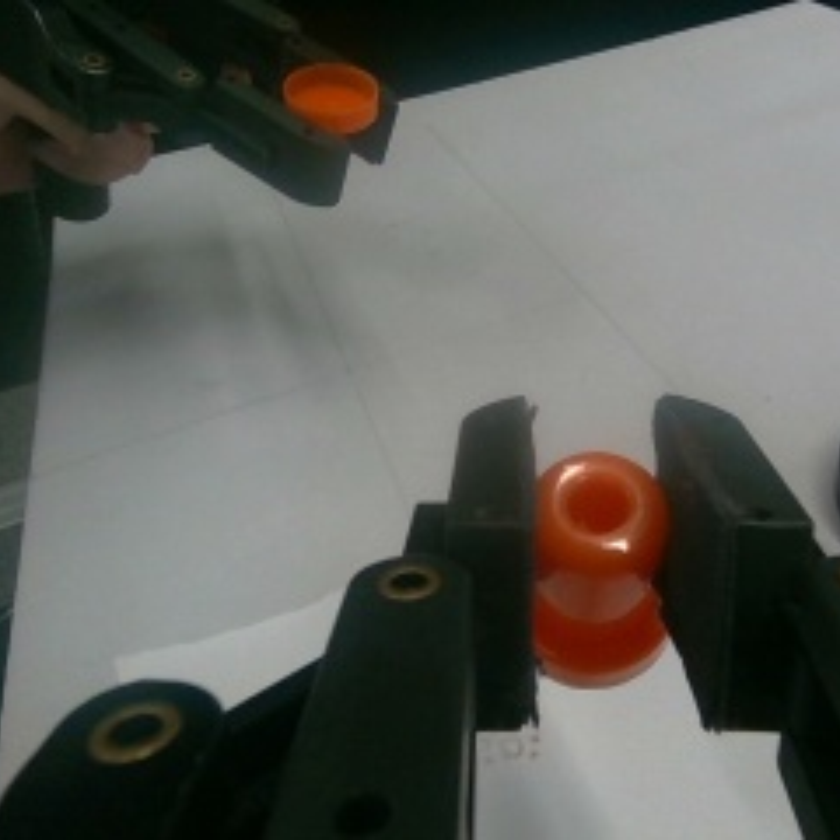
1. Could you tell me whether the cap would fit into a gap 40 millimeters wide? Return a boolean.
true
2. what is distance of the cap to the camera
Answer in mm. No need to be exact. Reply in plain English.
Somewhere near 217 millimeters.
